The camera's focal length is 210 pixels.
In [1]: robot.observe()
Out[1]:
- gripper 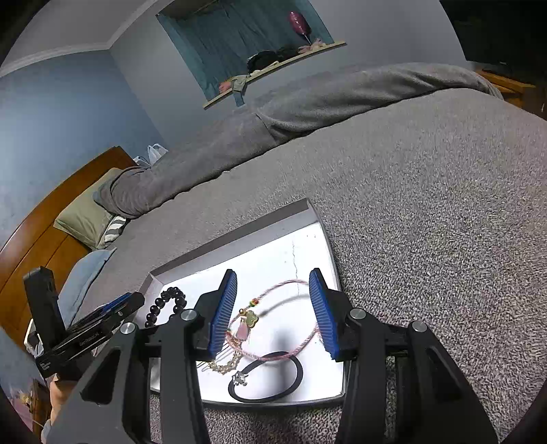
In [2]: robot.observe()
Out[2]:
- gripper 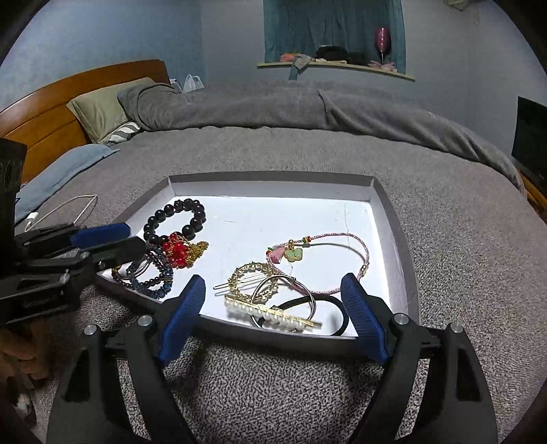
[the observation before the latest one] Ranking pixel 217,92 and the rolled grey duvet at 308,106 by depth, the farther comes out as pixel 217,92.
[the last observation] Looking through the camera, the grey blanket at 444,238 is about 178 mm away.
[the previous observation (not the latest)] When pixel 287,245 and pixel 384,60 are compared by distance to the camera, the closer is pixel 287,245.
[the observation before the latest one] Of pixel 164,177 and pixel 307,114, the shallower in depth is pixel 307,114.
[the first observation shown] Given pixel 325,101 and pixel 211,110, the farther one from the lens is pixel 211,110.
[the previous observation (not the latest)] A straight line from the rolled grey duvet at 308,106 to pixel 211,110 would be 1830 mm long.
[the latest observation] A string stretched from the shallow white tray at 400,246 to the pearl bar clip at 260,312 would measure 120 mm.
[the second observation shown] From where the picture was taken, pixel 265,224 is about 226 mm away.
